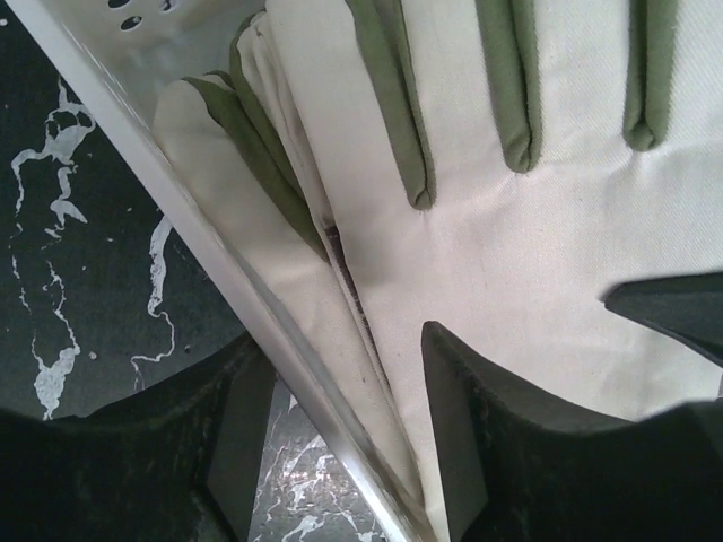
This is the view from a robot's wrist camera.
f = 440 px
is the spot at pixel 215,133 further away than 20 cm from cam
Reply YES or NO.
NO
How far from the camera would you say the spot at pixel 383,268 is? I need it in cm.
16.9
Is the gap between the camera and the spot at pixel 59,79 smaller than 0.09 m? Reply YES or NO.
NO
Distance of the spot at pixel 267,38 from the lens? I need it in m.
0.142
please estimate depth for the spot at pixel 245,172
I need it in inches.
6.4
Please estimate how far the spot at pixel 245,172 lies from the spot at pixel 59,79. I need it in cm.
8.2
